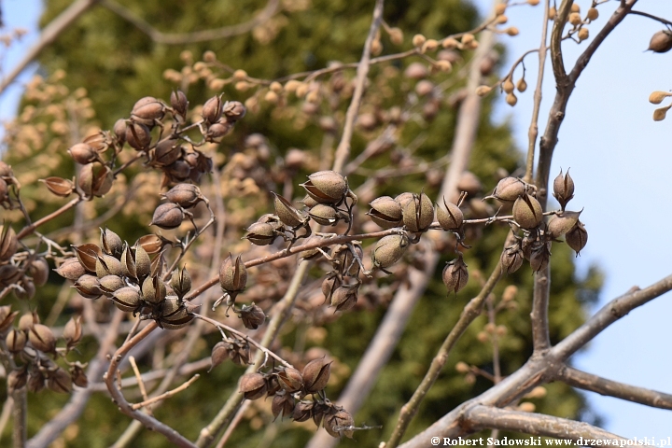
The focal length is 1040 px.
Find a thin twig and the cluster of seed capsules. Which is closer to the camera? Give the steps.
Thin twig: pixel (165, 394), depth ≈ 89.5 cm
Cluster of seed capsules: pixel (131, 278), depth ≈ 80.0 cm
Comparison: 80.0 < 89.5
Answer: cluster of seed capsules
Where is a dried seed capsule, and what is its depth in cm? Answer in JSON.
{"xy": [327, 187], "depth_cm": 79.2}
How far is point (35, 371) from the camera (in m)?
0.95
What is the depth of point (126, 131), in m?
0.94
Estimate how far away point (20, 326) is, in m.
0.95
